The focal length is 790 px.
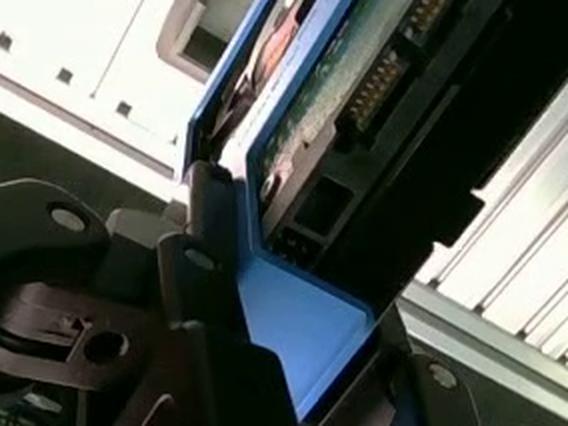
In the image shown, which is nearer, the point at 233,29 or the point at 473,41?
the point at 473,41

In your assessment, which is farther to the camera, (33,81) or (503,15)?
(33,81)

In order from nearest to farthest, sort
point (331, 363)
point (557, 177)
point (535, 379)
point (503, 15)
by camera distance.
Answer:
point (503, 15), point (331, 363), point (557, 177), point (535, 379)

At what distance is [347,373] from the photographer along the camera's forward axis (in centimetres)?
14.3

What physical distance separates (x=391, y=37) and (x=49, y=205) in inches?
2.31

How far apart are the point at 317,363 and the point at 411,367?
0.019m

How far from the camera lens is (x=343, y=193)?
0.440 ft

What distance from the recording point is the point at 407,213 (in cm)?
13.4

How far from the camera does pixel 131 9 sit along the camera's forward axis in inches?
18.53

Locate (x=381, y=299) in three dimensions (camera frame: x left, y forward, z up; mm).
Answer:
(-17, 140, -15)

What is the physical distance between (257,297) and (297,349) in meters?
0.013

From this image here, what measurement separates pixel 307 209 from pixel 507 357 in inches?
19.04

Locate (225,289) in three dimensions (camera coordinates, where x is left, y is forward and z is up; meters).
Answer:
(0.009, 0.115, -0.011)

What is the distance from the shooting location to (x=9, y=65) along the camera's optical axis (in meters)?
0.481

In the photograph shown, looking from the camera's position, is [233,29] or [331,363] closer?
[331,363]

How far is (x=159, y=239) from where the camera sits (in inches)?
4.99

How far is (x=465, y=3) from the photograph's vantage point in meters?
0.122

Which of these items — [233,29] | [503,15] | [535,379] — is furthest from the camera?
[535,379]

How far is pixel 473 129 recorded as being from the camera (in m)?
0.128

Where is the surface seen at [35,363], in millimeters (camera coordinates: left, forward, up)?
(35, 109, -21)

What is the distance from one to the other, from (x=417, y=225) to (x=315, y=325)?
0.080ft

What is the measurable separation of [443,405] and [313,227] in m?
0.037

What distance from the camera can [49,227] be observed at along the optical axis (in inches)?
4.19
